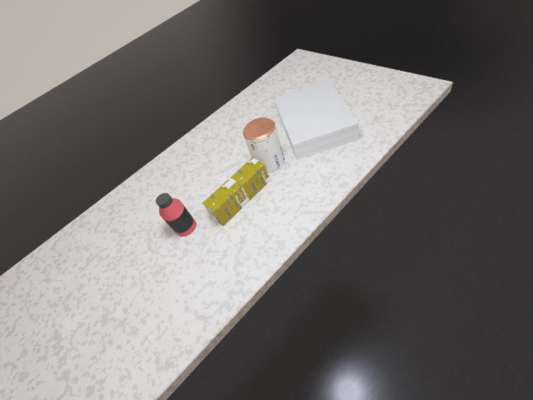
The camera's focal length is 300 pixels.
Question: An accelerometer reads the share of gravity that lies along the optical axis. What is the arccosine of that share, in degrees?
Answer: approx. 41 deg

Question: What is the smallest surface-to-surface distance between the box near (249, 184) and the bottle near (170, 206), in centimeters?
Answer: approx. 3.7 cm

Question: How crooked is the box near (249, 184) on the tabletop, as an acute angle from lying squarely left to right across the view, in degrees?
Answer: approx. 46 deg

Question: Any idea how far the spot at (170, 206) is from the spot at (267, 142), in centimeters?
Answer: approx. 24.1 cm

